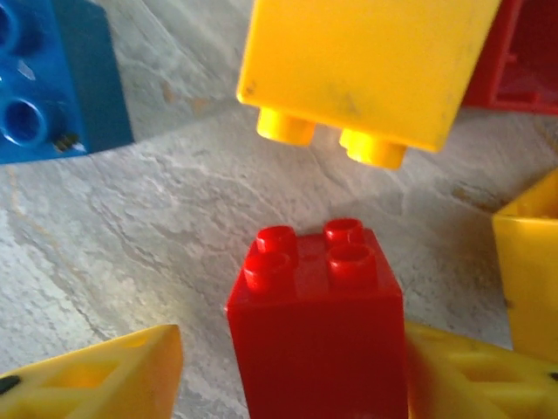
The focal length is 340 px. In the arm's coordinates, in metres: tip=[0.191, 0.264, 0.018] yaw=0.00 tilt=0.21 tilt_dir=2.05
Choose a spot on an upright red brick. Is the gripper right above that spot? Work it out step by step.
Upright red brick: at (318, 314)
Spot straight below the gripper: (284, 338)
Gap right in the picture ≈ 0.009 m
Gap up in the picture ≈ 0.024 m
Picture right, in the arm's axes = (cos(yaw), sin(yaw)) = (cos(0.00), sin(0.00)) = (1.000, 0.000)
Picture up, in the arm's axes = (-sin(yaw), cos(yaw)) = (0.000, 1.000)
Move = gap right · picture right + gap up · picture up = 0.009 · (1.000, 0.000) + 0.024 · (0.000, 1.000) = (0.009, 0.024) m
New position = tip + move = (0.191, 0.264) + (0.009, 0.024) = (0.200, 0.288) m
Distance to move = √(0.009² + 0.024²) = 0.026 m
Lined up (within 0.02 m)? 0.026 ≥ 0.02, so no
